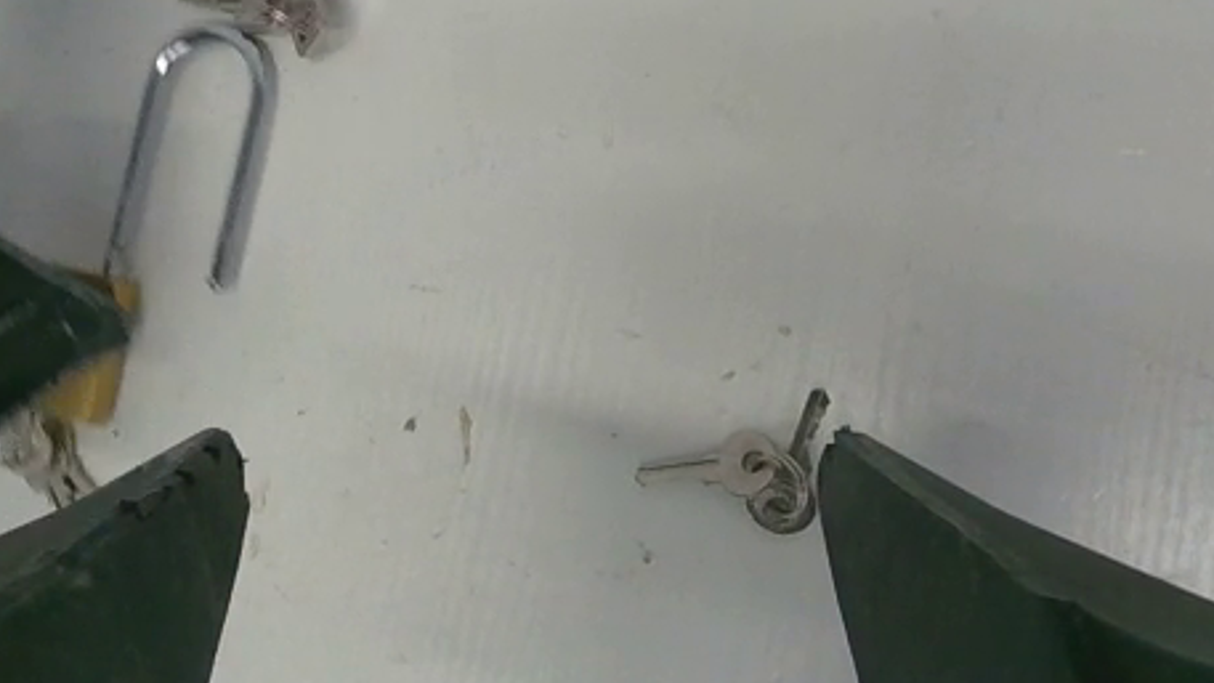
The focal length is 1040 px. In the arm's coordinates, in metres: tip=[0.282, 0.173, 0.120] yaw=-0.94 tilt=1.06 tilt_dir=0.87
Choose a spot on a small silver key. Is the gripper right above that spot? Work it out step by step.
Small silver key: at (742, 466)
Spot straight below the gripper: (707, 463)
Error right in the picture ≈ 0.009 m
Error up in the picture ≈ -0.001 m
Picture right, in the arm's axes = (cos(yaw), sin(yaw)) = (cos(-0.94), sin(-0.94)) = (0.590, -0.808)
Picture up, in the arm's axes = (-sin(yaw), cos(yaw)) = (0.808, 0.590)
Move = error right · picture right + error up · picture up = 0.009 · (0.590, -0.808) + (-0.001) · (0.808, 0.590) = (0.005, -0.008) m
New position = tip + move = (0.282, 0.173) + (0.005, -0.008) = (0.287, 0.165) m
Distance to move = √(0.005² + (-0.008)²) = 0.009 m
Lined up (within 0.02 m)? 0.009 < 0.02, so yes
